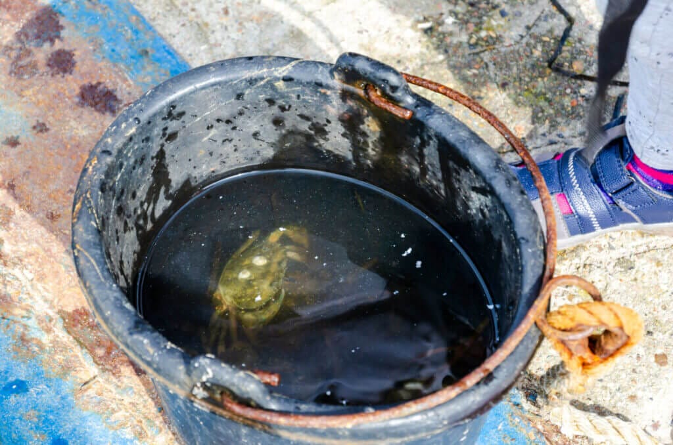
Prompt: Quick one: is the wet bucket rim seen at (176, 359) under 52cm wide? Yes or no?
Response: yes

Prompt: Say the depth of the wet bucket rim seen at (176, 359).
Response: Roughly 53.6cm from the viewpoint.

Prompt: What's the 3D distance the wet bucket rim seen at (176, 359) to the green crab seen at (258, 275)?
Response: They're about 17.8cm apart.

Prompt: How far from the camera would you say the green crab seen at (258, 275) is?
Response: Roughly 70.7cm.

